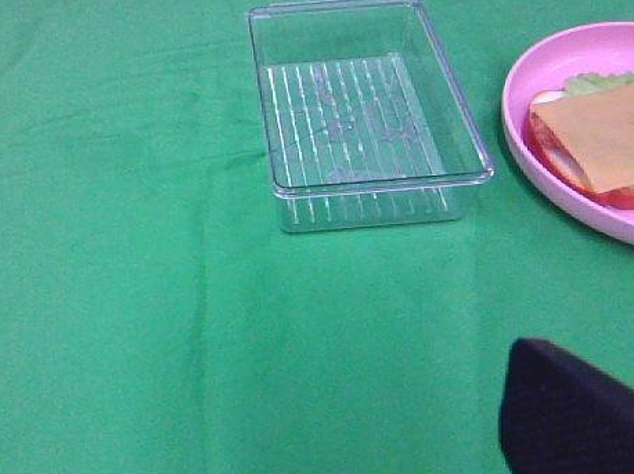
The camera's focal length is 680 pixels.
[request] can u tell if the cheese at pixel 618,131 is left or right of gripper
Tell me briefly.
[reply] From the hand's current position, the cheese at pixel 618,131 is to the right.
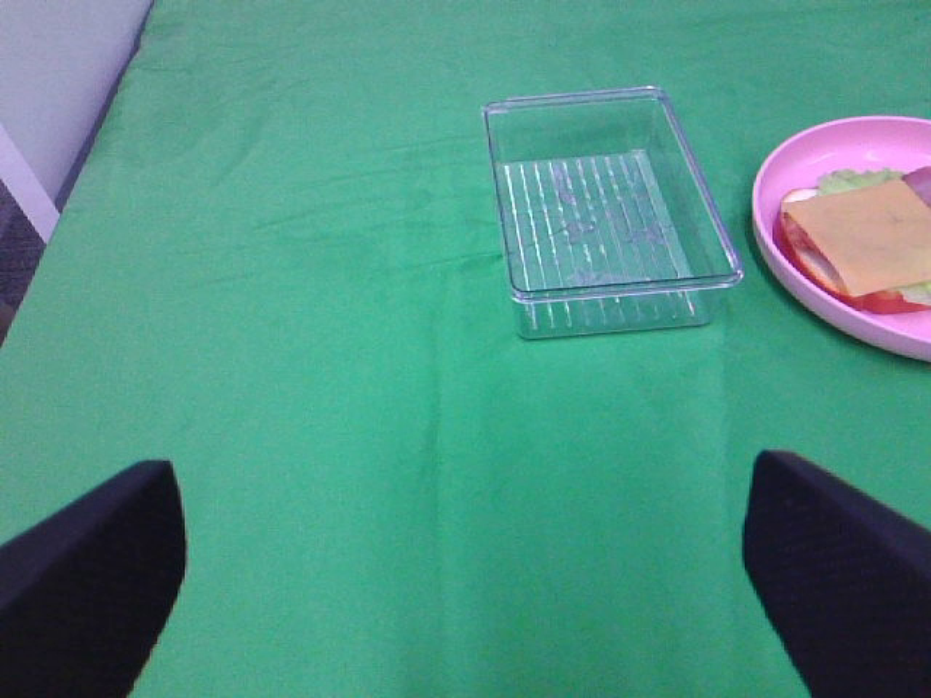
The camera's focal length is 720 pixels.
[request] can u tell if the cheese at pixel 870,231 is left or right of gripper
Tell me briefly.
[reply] From the hand's current position, the cheese at pixel 870,231 is to the right.
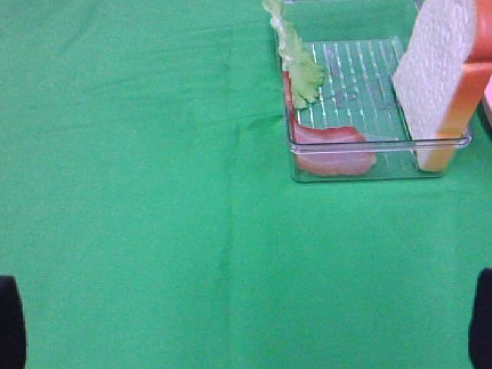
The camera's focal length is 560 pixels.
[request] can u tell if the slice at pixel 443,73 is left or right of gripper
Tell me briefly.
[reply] From the hand's current position, the slice at pixel 443,73 is to the right.
